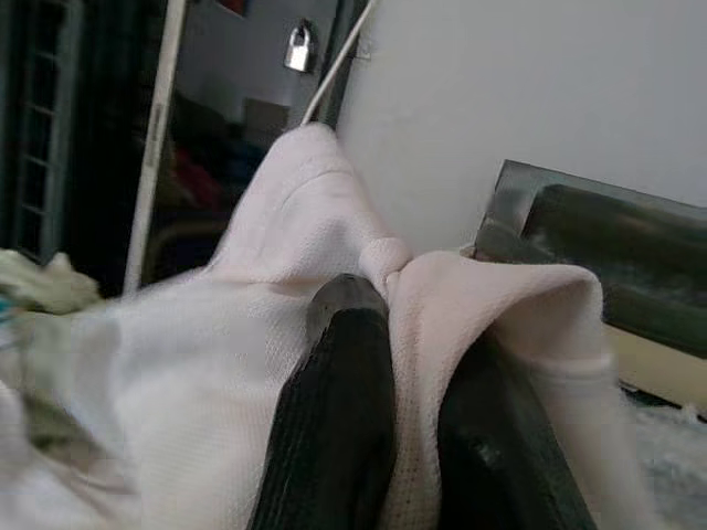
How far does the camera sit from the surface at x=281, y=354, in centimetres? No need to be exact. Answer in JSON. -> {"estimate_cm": 9}
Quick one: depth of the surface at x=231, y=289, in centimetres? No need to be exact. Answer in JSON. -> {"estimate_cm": 11}
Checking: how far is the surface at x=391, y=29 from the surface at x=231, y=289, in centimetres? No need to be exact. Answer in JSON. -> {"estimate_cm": 89}
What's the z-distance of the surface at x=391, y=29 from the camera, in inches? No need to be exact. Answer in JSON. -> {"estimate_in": 34}
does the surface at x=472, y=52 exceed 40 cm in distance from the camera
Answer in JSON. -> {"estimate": true}
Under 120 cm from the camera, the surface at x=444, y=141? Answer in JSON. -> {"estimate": true}
